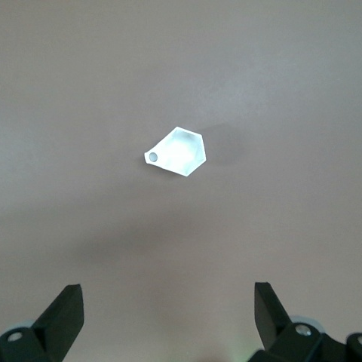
### Find the depth of the spot at pixel x=47, y=75. Report lengths in cm.
60.7 centimetres

### What's the distance from my viewpoint to the white faceted cup @ x=176, y=151, in cm?
60.5 centimetres

### Estimate the distance from the camera to the spot at pixel x=121, y=161. Report lengths in cm.
63.2 centimetres

### Roughly how far is the white faceted cup @ x=176, y=151 from the spot at pixel x=310, y=47 in the actual scene, in cm?
33.9 centimetres

